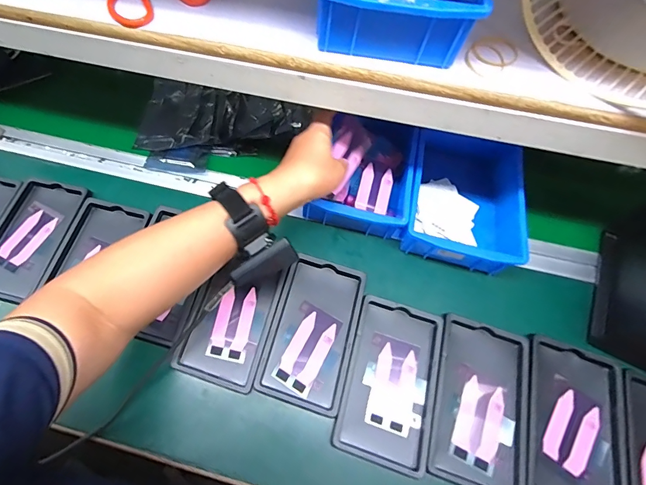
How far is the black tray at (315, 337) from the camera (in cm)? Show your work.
Edge pixels: (337, 267), (294, 404)
Actual span ≈ 16.6 cm
Apparent span = sqrt((337 - 294)^2 + (404 - 267)^2) = 144 px
Focal length ≈ 380 px
Distance = focal length * actual span / apparent span = 380 * 16.6 / 144 = 43.8 cm
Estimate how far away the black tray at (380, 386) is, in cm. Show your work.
Edge pixels: (411, 309), (375, 461)
Actual span ≈ 17.0 cm
Apparent span = sqrt((411 - 375)^2 + (461 - 309)^2) = 156 px
Distance = focal length * actual span / apparent span = 380 * 17.0 / 156 = 41.4 cm
